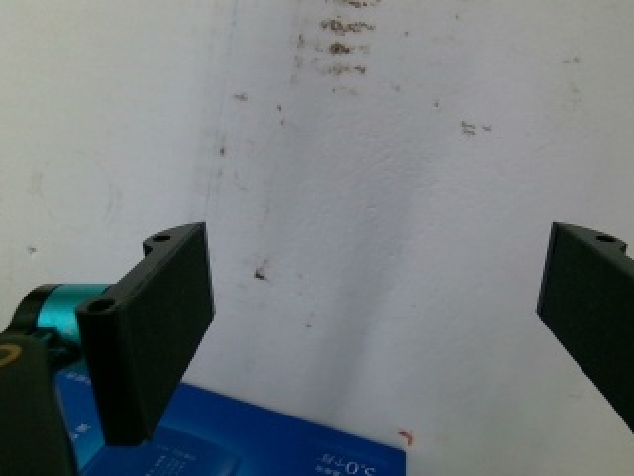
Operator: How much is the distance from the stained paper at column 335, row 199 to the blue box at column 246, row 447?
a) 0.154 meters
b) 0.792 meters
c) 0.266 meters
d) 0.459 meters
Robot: a) 0.154 meters
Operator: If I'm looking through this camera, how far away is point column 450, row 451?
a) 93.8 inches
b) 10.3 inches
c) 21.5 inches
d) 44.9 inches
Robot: b) 10.3 inches
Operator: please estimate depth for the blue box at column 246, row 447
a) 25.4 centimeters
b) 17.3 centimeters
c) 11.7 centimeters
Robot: a) 25.4 centimeters
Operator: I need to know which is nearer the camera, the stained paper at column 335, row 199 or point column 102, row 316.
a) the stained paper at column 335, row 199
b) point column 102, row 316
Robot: b) point column 102, row 316
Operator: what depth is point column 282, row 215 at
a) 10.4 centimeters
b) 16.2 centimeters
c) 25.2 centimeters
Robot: c) 25.2 centimeters
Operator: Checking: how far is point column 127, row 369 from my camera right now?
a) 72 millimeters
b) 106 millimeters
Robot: a) 72 millimeters
